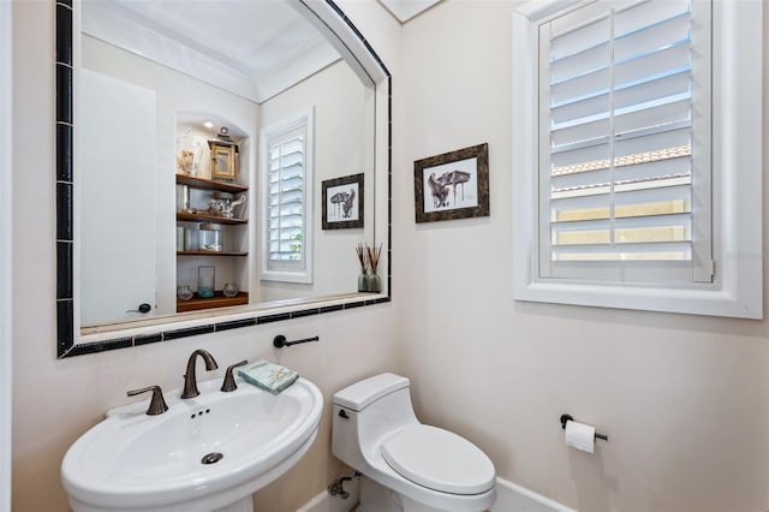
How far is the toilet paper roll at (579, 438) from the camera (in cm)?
125.1
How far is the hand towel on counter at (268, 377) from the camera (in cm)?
111.6
